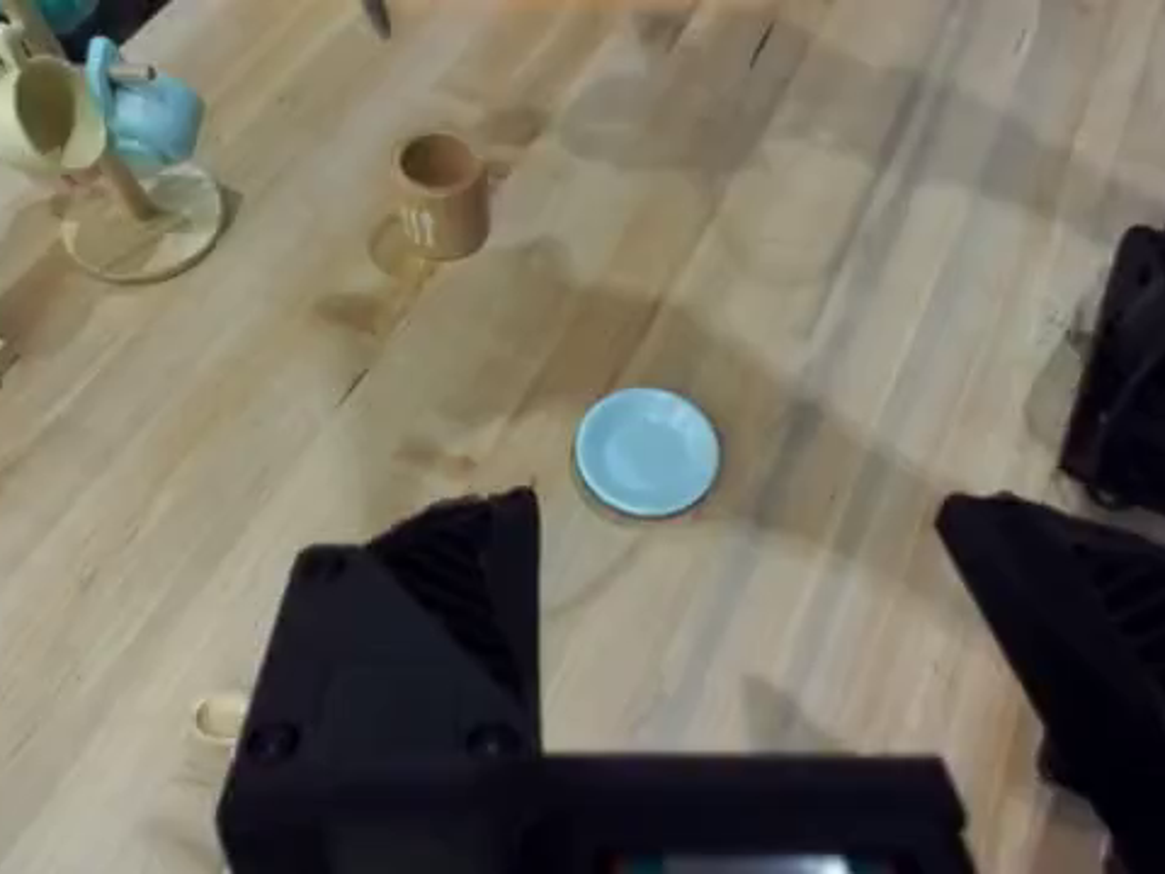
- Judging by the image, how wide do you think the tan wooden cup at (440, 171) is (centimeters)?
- 5.5 cm
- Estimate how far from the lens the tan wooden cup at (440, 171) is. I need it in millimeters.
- 554 mm
